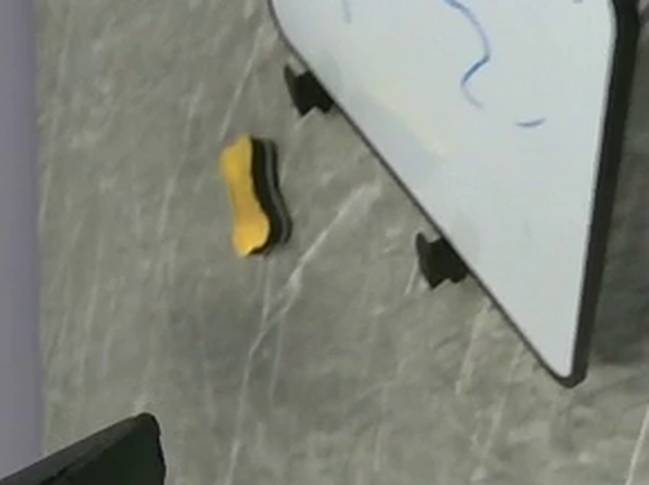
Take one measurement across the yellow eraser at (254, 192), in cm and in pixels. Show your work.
Actual size: about 7.3 cm
Edges: (245, 138), (265, 251)
Size in pixels = sqrt((265 - 245)^2 + (251 - 138)^2) = 115 px
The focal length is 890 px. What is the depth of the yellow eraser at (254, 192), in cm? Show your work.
Distance = focal length * actual size / size in pixels = 890 * 7.3 / 115 = 56.5 cm
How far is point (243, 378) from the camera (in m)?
0.588
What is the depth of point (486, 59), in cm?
29.4
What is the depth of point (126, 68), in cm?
69.6
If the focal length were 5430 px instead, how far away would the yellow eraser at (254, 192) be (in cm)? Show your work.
Distance = focal length * actual size / size in pixels = 5430 * 7.3 / 115 = 344.7 cm
